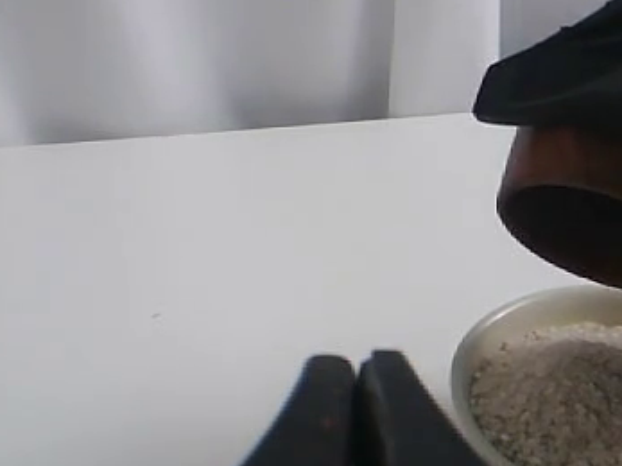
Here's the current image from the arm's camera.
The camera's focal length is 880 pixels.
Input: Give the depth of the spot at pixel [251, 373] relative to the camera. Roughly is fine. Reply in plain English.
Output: I'd estimate 44 centimeters.
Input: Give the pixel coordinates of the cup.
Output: [606, 194]
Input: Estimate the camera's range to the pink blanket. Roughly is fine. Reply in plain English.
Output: The camera can't see the pink blanket from here.
